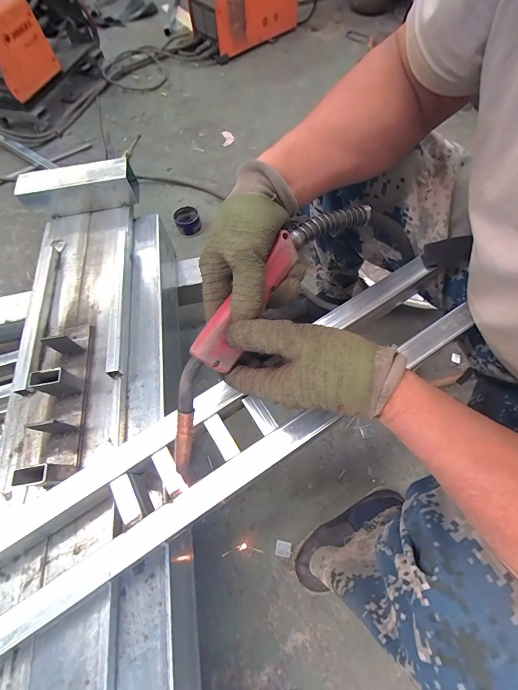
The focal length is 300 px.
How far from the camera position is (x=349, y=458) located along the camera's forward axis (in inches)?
26.16

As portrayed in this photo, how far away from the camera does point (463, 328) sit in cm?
35.8

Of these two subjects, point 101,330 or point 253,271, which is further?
point 101,330

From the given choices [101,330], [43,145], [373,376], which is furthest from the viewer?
[43,145]

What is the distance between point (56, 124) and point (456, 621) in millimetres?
1584

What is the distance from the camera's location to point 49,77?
106.8cm

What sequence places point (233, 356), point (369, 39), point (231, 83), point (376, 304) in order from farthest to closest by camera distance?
point (369, 39)
point (231, 83)
point (376, 304)
point (233, 356)

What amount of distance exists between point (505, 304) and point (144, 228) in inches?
23.62

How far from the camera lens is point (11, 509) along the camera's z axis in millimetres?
368

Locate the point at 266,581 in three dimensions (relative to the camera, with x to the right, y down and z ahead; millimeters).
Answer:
(14, 452, 575)

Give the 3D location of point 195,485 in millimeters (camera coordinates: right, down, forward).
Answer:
(-66, 148, 317)

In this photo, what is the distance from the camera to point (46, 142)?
1074 millimetres

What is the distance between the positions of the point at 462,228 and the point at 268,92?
121.0cm

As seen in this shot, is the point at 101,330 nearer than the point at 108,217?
Yes

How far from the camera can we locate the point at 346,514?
1.917 feet

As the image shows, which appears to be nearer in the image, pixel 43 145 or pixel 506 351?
pixel 506 351

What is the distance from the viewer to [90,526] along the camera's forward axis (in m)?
0.36

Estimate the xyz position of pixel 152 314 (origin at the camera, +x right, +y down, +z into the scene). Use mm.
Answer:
(-182, -52, 513)

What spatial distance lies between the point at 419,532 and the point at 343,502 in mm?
409

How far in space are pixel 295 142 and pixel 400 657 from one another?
0.45 meters

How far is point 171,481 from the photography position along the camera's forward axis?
1.229ft

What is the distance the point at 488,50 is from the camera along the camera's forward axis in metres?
0.22

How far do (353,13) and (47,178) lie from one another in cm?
175.1
